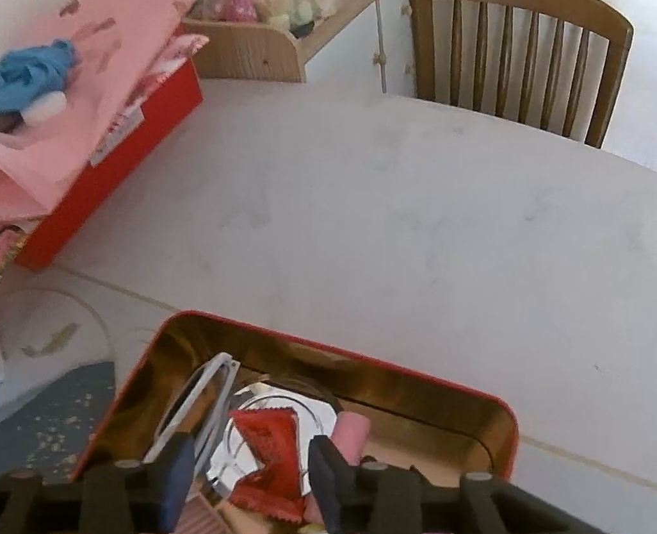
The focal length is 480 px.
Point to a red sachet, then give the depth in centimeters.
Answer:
[266, 449], 20.1 centimeters

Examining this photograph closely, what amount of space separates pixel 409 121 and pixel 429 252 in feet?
0.56

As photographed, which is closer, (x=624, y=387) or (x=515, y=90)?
(x=624, y=387)

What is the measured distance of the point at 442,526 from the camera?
3.27 inches

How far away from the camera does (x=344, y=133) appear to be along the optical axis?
44.5 centimetres

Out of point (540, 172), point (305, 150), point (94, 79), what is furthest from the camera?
point (305, 150)

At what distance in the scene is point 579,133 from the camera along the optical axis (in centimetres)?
91.9

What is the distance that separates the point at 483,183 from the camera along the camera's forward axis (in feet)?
1.26

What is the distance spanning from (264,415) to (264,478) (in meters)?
0.03

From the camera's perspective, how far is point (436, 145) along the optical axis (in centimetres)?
42.2

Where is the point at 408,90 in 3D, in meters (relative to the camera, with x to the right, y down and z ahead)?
(0.181, -0.386, 0.982)

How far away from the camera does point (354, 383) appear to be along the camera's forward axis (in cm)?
24.2

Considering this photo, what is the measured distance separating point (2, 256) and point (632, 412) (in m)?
0.40

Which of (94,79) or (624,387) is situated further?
(94,79)

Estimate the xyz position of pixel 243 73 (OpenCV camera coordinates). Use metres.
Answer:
(-0.095, -0.239, 0.544)

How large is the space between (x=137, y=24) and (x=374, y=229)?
286 mm

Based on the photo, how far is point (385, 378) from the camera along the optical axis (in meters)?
0.22

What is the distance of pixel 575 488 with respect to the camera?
0.22 m
